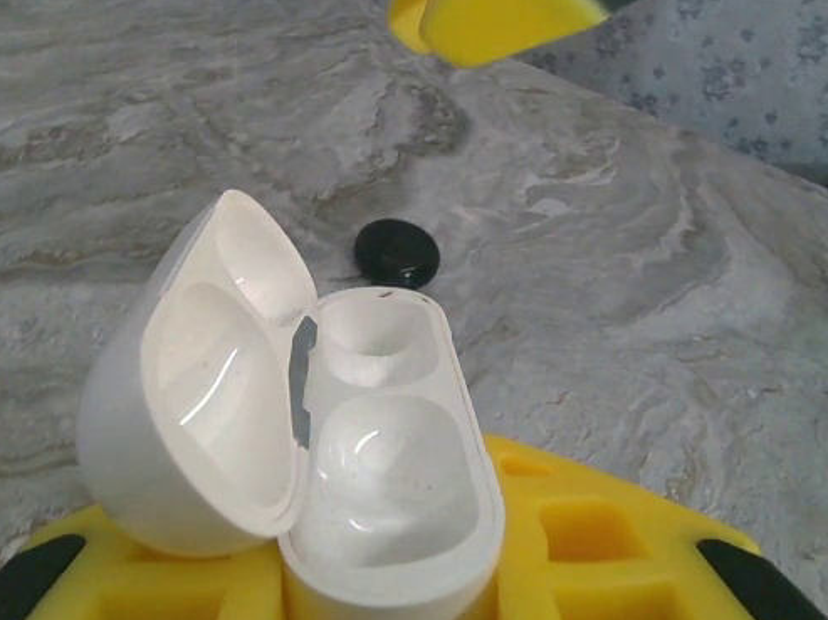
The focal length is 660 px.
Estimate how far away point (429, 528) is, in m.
0.060
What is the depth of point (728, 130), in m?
0.661
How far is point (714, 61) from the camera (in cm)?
63.8
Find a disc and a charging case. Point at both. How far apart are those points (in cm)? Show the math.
Disc: at (397, 251), depth: about 36.6 cm
Charging case: at (380, 494), depth: about 6.3 cm
Gap in the image plane: about 1.9 cm
Depth gap = 36.6 - 6.3 = 30.3 cm
Distance = sqrt(gap in the image plane^2 + depth gap^2) = sqrt(1.9^2 + 30.3^2) = 30.4 cm
